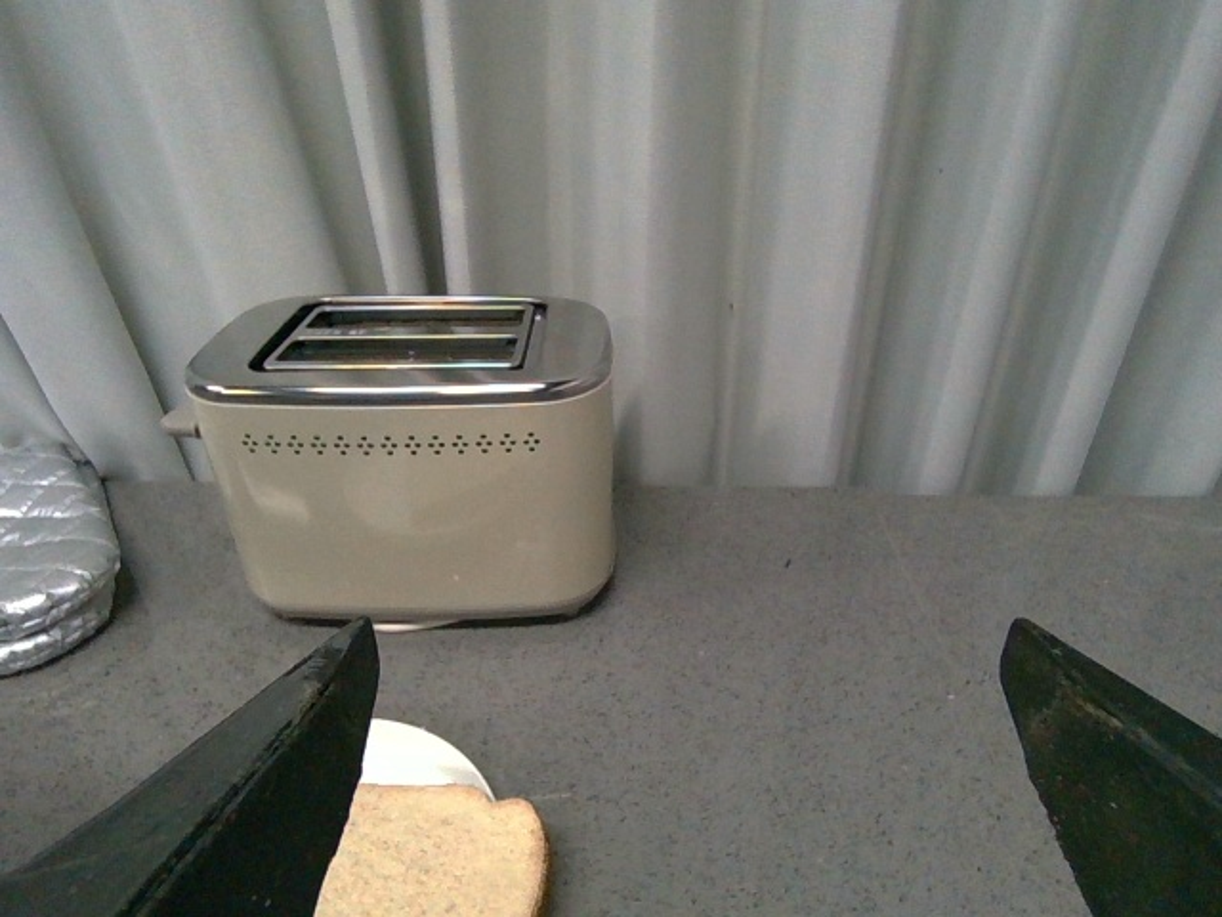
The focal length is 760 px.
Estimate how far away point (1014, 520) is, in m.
0.624
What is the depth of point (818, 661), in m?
0.484
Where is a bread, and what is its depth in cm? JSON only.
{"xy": [430, 851], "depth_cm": 34.9}
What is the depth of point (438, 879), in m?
0.337
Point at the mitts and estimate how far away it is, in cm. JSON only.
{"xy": [48, 553], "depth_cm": 50.9}
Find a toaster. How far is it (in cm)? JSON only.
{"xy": [409, 459], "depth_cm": 43.5}
